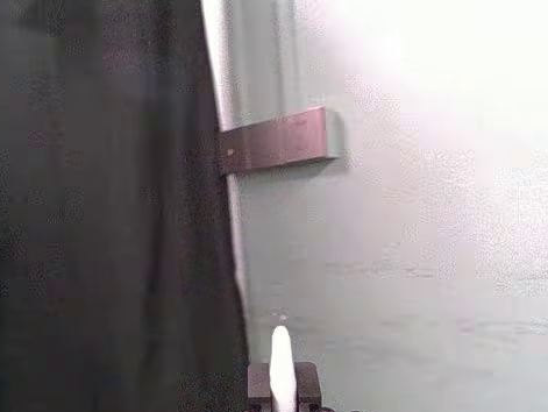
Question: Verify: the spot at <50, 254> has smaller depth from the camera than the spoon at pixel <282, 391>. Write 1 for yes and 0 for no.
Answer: 0

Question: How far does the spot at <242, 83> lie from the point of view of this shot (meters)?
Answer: approximately 0.885 meters

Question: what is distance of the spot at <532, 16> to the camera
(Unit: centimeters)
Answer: approximately 58.3 centimeters

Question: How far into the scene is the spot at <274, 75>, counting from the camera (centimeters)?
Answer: approximately 83.5 centimeters

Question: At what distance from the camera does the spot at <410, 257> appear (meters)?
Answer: approximately 0.709 meters

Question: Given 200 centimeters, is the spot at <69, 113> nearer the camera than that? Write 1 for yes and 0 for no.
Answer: 1

